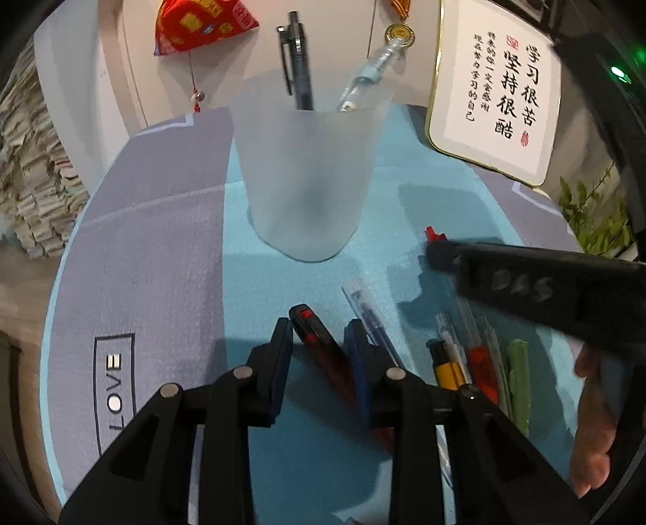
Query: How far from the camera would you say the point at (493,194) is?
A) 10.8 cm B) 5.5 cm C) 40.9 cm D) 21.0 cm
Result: D
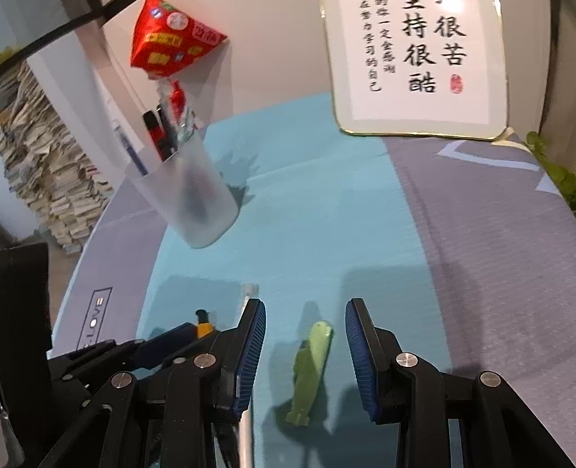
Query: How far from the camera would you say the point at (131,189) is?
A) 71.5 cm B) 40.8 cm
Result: B
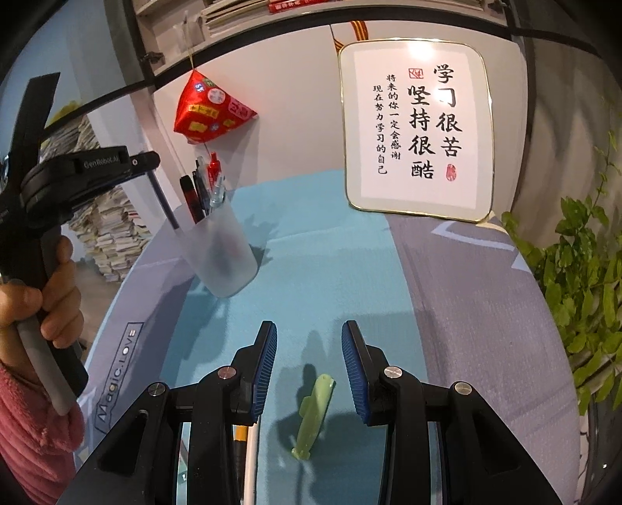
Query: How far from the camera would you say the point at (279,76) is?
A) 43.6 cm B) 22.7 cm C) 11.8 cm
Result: A
